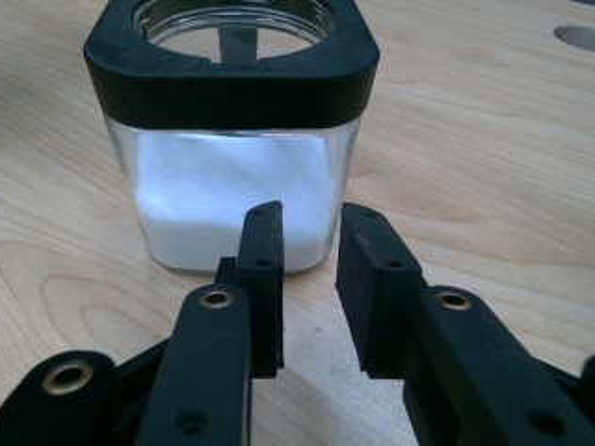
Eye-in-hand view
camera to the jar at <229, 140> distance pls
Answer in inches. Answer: Approx. 4.1 inches.
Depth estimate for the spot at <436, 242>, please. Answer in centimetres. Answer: Approx. 16.9 centimetres.
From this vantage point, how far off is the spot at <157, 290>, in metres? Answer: Approx. 0.143 metres.
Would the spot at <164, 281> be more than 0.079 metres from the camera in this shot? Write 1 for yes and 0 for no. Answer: 1
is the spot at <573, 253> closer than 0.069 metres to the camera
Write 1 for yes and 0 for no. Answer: 0
